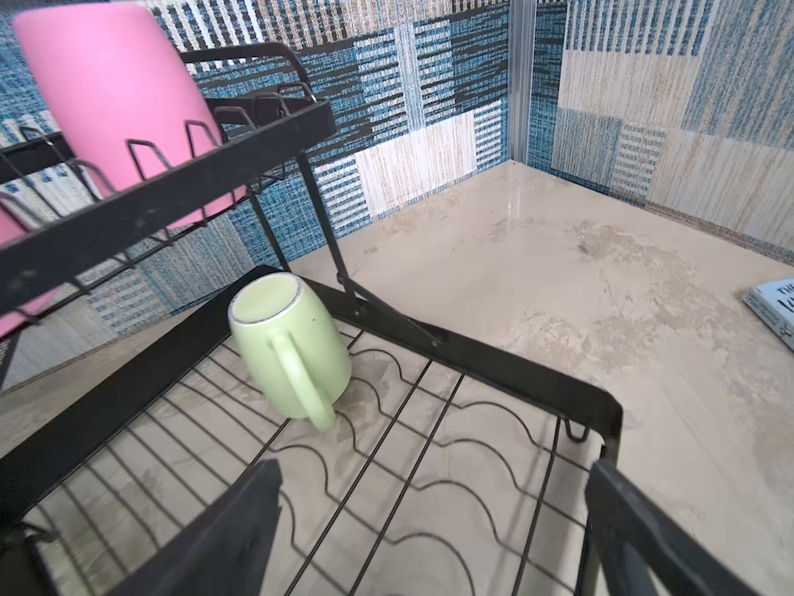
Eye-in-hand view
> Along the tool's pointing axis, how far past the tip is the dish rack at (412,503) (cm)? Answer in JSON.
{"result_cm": 9.7}
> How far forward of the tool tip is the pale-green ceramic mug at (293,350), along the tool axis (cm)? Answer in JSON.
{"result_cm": 14.2}
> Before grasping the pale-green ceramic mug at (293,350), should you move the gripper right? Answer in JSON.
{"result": false}
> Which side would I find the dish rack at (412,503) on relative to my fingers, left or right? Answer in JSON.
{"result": "left"}
